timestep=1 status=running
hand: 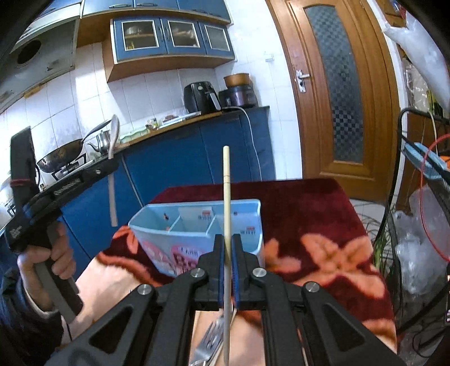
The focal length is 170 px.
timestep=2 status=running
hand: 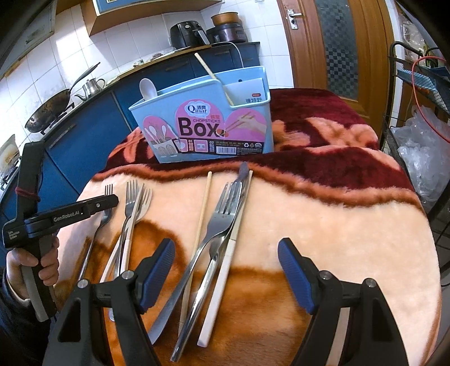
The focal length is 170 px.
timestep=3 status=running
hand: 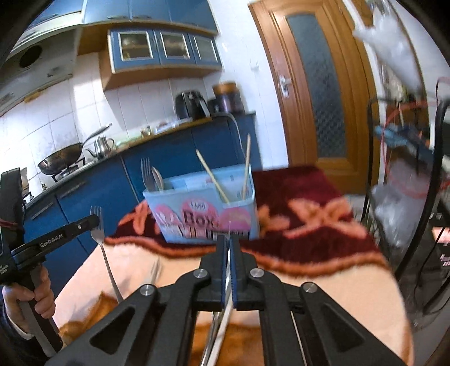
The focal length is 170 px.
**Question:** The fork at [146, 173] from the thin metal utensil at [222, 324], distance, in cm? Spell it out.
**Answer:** twenty-eight centimetres

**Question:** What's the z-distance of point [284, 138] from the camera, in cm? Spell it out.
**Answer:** one hundred forty-five centimetres

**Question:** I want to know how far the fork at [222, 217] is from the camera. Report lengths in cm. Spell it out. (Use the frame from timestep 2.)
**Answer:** sixteen centimetres

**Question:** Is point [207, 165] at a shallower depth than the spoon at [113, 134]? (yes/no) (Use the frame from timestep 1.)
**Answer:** no

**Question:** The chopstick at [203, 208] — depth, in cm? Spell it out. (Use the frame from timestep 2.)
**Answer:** seventeen centimetres

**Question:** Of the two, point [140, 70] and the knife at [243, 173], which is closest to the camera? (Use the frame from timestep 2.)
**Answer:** the knife at [243, 173]

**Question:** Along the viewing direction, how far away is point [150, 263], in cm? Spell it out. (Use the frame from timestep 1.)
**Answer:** thirty centimetres

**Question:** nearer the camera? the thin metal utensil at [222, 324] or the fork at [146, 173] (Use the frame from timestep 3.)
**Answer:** the thin metal utensil

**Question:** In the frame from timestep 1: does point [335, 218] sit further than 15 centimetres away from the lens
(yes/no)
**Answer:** yes

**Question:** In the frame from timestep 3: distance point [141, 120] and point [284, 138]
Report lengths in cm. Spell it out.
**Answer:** one hundred twenty-five centimetres

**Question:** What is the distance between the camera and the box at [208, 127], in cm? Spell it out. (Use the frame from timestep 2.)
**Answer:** twenty centimetres

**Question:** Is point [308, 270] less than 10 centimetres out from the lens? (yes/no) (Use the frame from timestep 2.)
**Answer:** yes

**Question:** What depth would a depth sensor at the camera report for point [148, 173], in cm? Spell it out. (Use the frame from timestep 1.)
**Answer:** seventy-seven centimetres

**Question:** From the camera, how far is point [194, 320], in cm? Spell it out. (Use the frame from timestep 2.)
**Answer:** ten centimetres

